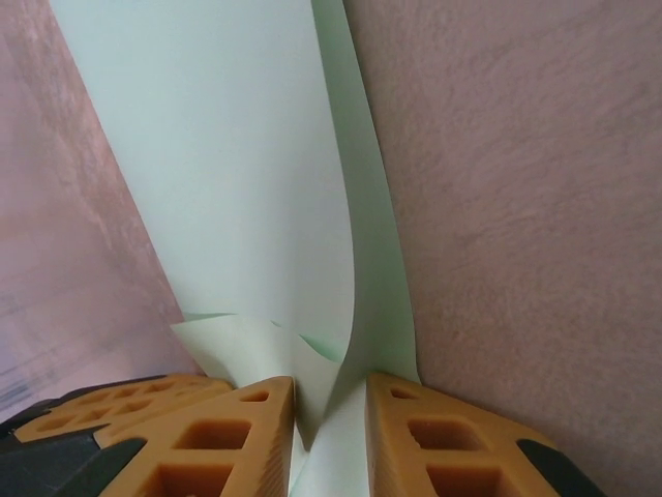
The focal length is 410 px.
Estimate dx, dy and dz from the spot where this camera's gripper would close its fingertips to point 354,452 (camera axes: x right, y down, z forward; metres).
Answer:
(0.006, 0.018, 0.008)

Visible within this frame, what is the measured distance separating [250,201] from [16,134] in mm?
168

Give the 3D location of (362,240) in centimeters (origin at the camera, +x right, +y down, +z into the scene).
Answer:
(0.6, -0.1, 7.6)

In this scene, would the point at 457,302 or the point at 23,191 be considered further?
the point at 23,191

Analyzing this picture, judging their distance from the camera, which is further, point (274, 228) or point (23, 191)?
point (23, 191)

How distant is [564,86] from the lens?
5.0cm

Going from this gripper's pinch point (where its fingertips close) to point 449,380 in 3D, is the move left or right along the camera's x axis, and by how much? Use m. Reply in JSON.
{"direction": "right", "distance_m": 0.022}

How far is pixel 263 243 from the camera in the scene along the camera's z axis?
97mm

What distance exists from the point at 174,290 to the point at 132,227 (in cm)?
2.8

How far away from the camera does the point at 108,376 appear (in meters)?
0.24

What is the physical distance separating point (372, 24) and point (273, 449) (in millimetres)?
69

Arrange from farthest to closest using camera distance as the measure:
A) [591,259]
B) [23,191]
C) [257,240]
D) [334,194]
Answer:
[23,191], [257,240], [334,194], [591,259]

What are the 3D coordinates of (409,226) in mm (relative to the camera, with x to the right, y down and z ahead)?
(14, -3, 71)

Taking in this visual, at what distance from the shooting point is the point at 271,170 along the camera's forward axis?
8.6cm

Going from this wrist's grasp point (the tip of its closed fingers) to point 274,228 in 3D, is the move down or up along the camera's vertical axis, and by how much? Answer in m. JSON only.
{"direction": "up", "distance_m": 0.038}

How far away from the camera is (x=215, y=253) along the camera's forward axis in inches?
4.42

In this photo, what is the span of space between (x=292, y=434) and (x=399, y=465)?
41mm

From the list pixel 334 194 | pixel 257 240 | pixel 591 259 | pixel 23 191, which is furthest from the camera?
pixel 23 191

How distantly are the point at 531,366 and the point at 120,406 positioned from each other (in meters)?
0.12

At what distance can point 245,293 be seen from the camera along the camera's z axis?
110 millimetres

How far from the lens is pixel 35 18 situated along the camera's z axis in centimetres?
13.5

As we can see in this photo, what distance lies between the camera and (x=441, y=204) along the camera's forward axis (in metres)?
0.07

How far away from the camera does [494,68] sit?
0.178 feet

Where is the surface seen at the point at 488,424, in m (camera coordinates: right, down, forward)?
(0.027, 0.030, 0.069)

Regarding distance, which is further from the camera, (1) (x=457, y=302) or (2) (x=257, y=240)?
(2) (x=257, y=240)

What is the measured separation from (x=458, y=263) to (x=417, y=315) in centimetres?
1.5

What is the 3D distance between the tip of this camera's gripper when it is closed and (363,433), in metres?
0.01
